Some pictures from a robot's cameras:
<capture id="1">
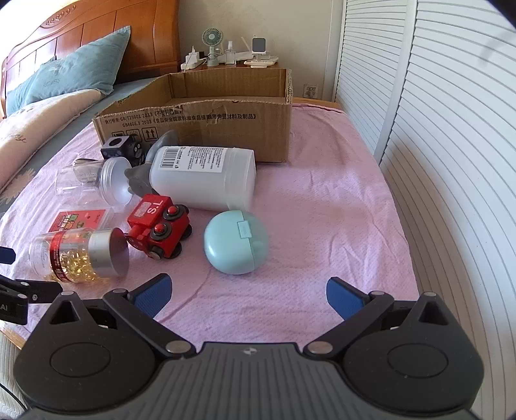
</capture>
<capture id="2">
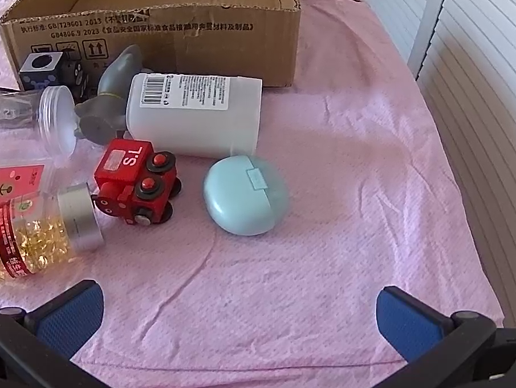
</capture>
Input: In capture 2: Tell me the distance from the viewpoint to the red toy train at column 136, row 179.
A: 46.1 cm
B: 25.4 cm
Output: B
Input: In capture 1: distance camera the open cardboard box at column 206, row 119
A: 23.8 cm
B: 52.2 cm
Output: A
